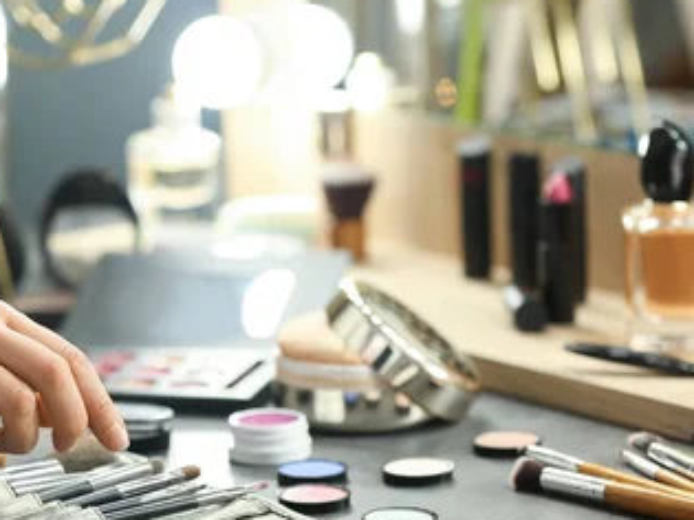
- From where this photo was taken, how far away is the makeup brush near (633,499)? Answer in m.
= 1.22
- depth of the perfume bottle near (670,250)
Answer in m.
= 1.47
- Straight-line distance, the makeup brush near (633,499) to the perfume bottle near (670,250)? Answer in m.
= 0.27
